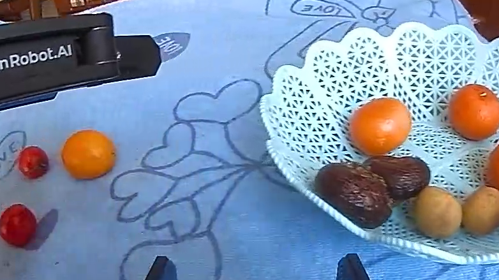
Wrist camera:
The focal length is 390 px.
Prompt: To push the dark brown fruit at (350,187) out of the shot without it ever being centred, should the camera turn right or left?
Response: left

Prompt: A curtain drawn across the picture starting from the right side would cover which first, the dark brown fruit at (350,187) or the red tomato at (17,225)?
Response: the dark brown fruit

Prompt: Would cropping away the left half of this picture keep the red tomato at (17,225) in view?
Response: no

